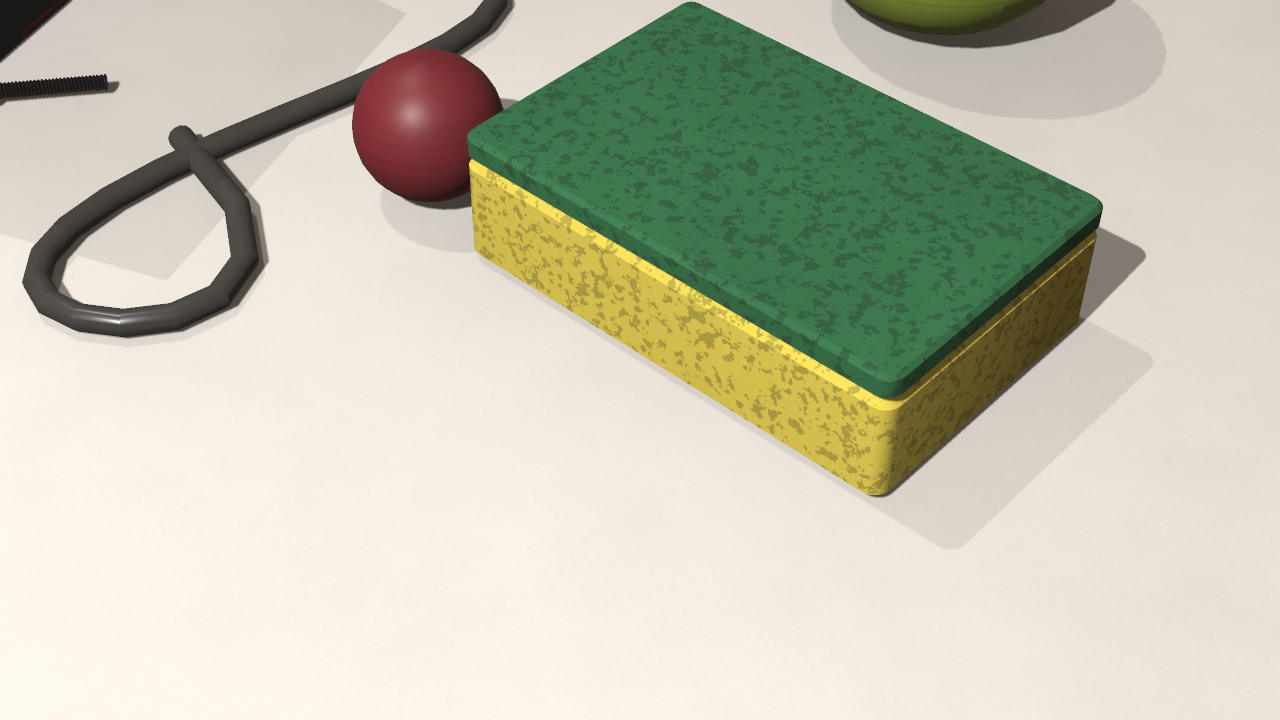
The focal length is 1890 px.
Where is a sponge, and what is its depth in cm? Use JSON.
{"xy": [784, 238], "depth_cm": 35.7}
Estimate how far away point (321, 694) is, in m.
0.32
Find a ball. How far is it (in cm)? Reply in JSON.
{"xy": [422, 122], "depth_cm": 39.3}
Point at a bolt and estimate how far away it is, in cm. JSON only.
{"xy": [53, 86], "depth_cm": 44.1}
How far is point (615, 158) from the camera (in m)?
0.38
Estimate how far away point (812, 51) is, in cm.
46.1
